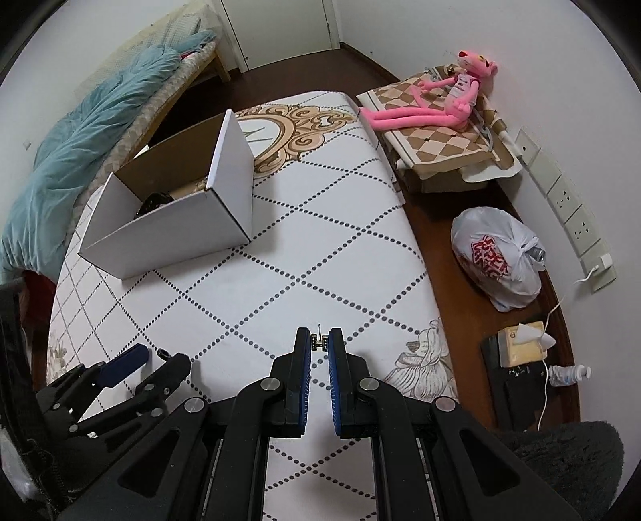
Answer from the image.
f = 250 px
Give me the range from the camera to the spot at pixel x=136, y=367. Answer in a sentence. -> That's 15.3 centimetres.
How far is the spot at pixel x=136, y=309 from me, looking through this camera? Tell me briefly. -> 19.6 centimetres, roughly.
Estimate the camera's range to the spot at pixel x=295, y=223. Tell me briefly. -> 20.0 centimetres from the camera.
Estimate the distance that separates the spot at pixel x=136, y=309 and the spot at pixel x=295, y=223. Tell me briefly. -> Straight line: 18.1 centimetres.
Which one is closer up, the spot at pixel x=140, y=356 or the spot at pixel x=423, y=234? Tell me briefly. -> Going with the spot at pixel x=140, y=356.
